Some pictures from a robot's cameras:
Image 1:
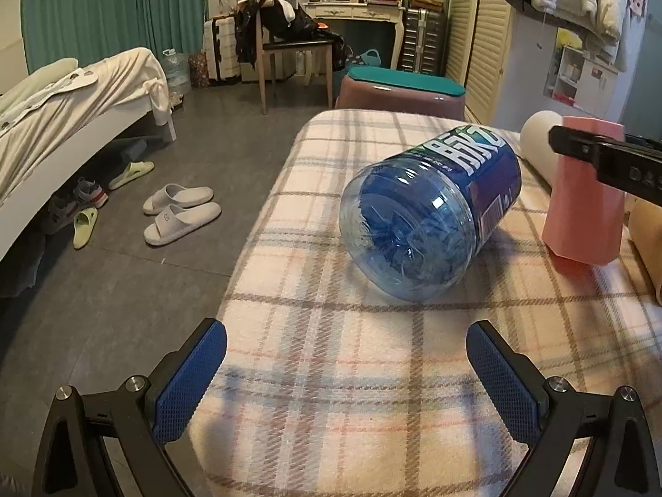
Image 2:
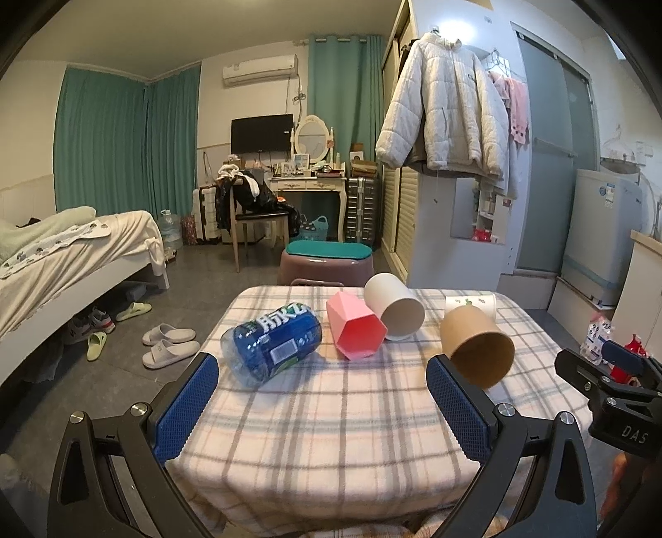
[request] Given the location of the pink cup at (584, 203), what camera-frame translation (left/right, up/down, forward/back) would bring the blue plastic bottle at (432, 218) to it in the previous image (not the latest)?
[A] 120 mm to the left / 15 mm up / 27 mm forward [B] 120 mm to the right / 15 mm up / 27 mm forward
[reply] B
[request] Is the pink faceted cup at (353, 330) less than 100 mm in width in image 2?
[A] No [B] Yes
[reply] B
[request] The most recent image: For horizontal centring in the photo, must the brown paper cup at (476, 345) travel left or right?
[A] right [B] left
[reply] B
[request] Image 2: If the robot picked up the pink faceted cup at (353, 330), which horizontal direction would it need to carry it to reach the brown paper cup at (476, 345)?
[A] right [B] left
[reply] A
